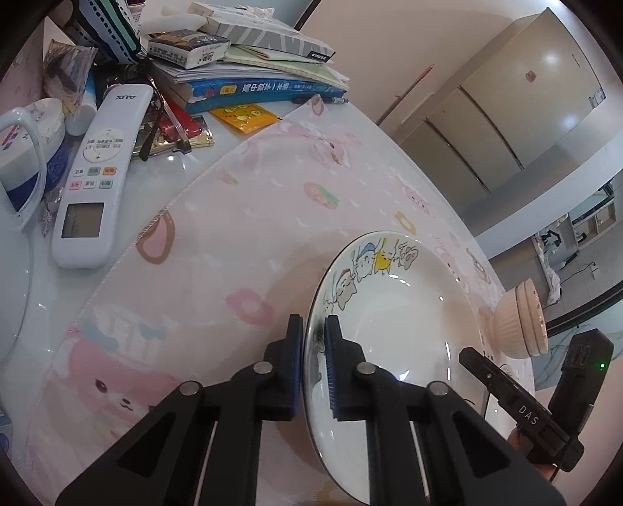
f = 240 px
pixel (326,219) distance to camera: 19 centimetres
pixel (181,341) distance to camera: 10 centimetres
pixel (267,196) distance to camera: 17 centimetres
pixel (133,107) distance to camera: 10 centimetres
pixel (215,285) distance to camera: 12 centimetres
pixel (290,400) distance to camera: 7 centimetres
